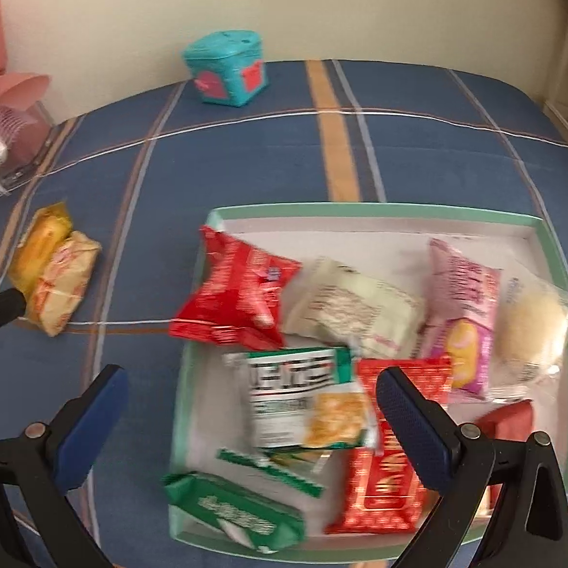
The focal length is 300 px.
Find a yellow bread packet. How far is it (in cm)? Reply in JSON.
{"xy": [43, 241], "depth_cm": 24.0}
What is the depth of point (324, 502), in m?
0.143
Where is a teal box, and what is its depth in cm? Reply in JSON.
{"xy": [228, 69], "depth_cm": 27.4}
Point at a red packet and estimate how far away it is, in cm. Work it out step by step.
Position in the image: (240, 297)
Edges: (222, 346), (256, 247)
Size in the image = √((256 − 222)² + (346 − 247)²) = 105 px
Physical size ≈ 6.1 cm
Distance = focal length × physical size / size in the image = 300 × 6.1 / 105 = 17.4 cm
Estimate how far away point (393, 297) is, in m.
0.173
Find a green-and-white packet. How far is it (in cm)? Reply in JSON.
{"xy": [303, 396], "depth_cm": 13.3}
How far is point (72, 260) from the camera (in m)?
0.228
